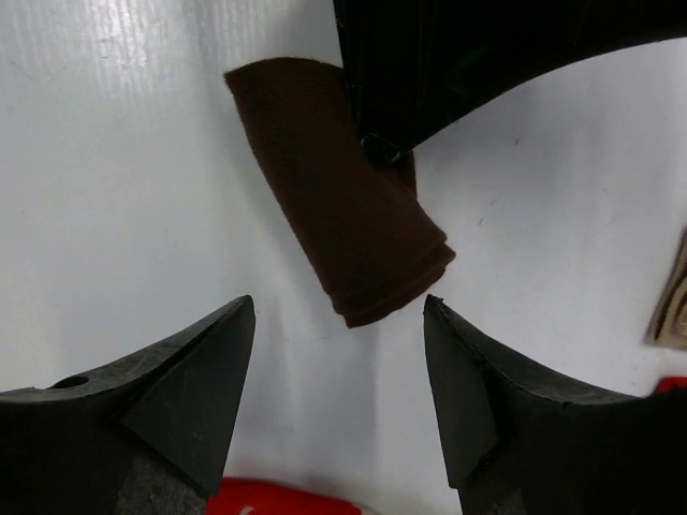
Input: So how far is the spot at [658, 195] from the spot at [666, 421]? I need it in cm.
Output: 22.4 cm
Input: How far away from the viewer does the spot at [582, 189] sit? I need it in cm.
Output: 20.5 cm
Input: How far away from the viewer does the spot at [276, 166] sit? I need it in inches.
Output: 5.7 in
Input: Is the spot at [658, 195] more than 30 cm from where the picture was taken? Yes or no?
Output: No
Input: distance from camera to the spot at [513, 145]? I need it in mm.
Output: 192 mm
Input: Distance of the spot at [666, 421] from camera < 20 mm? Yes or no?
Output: No
